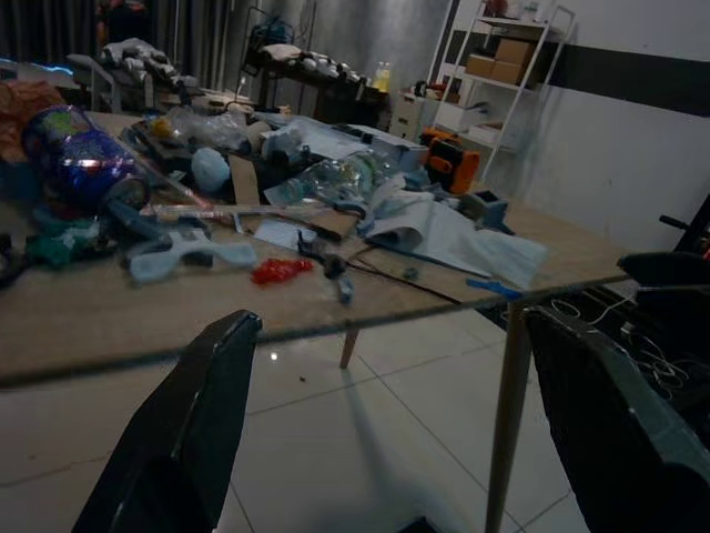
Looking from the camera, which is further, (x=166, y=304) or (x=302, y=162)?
(x=302, y=162)

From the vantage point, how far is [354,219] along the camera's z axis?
54.0 centimetres

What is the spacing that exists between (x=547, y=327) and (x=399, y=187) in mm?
583

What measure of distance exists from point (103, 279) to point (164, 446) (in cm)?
30.7

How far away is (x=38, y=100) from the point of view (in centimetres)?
46.1

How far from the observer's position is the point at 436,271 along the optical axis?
48.7 centimetres

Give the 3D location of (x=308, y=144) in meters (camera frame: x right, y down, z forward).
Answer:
(-0.067, -0.178, 0.657)

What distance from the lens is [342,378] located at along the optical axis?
50.26 inches

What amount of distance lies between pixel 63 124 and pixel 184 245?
0.161 metres

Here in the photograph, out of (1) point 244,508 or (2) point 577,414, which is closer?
(2) point 577,414

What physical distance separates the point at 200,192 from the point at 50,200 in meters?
0.162

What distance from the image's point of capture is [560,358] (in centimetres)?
9.0

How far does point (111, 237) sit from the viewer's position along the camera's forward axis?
0.375 m

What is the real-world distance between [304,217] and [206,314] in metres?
0.218

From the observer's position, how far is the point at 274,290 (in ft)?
1.231

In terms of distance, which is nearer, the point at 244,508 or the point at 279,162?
the point at 279,162

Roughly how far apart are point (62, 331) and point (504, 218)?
2.052ft

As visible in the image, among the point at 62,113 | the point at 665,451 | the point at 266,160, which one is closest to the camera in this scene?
the point at 665,451

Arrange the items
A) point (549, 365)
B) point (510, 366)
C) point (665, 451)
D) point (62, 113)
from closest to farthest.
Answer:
point (665, 451)
point (549, 365)
point (62, 113)
point (510, 366)

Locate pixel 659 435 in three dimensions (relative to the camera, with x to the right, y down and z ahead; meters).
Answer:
(0.045, 0.025, 0.065)

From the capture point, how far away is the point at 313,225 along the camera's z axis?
506mm

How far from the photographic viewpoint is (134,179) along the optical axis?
0.399 metres

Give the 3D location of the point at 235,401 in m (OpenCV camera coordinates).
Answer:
(-0.024, 0.027, 0.090)
